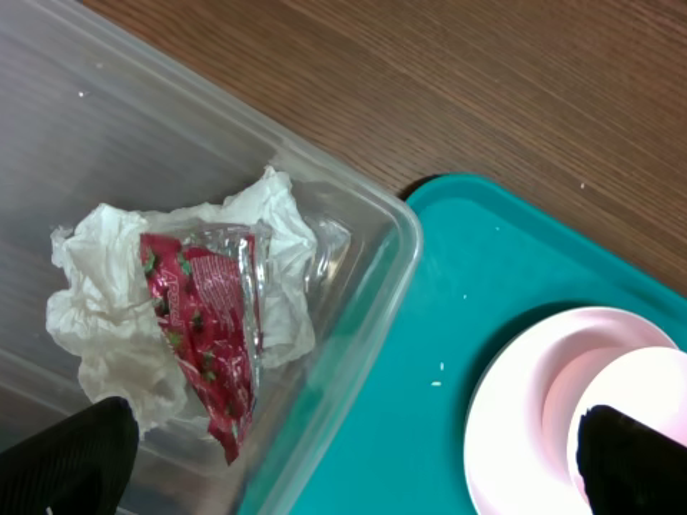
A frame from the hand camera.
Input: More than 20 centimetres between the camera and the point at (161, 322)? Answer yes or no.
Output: Yes
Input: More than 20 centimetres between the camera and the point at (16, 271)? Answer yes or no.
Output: Yes
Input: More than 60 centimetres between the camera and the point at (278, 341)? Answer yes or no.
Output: No
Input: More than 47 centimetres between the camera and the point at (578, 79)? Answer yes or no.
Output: No
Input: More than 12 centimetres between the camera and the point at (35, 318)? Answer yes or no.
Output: Yes
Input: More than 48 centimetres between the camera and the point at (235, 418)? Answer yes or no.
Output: No
